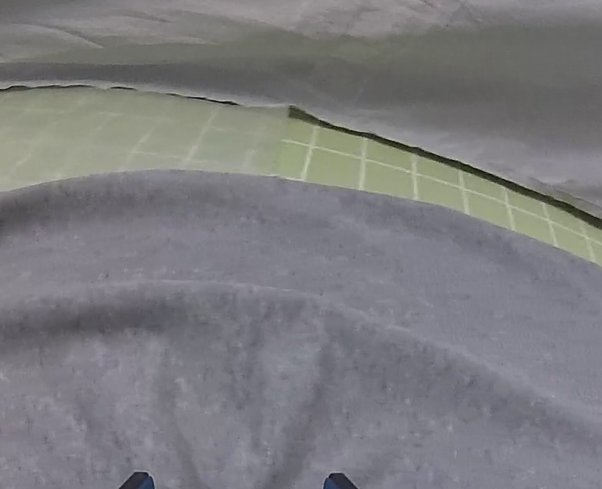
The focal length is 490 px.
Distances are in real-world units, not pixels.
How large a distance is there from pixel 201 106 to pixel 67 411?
0.887 feet

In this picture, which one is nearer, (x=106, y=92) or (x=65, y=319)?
(x=65, y=319)

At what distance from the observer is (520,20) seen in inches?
11.76

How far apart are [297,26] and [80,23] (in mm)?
172

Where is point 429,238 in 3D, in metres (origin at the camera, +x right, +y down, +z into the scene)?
(0.076, -0.006, 0.288)

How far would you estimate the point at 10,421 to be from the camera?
0.161m

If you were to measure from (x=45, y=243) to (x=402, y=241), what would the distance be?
0.640ft

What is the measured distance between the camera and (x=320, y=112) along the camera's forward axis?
0.381 metres

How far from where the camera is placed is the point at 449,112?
1.198 feet

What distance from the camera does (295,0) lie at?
1.070 ft

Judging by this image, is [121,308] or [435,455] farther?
[121,308]

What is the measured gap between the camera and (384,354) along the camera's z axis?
19.7cm

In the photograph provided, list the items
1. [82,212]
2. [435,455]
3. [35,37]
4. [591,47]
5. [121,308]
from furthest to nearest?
[35,37] → [591,47] → [82,212] → [121,308] → [435,455]

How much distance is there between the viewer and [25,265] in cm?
21.9

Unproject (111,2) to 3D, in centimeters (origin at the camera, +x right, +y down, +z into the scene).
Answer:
(-13.7, -19.9, 33.6)

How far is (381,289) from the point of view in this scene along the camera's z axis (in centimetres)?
24.7

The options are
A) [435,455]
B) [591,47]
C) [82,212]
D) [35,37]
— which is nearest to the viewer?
[435,455]

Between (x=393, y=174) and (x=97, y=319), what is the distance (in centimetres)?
23.3

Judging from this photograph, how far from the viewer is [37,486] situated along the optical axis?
14.5 centimetres

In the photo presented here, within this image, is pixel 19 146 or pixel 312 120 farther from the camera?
pixel 312 120

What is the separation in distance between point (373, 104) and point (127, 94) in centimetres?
19.4

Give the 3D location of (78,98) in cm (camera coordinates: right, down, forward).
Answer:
(-17.5, -13.1, 36.9)

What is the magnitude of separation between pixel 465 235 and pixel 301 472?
0.187 metres
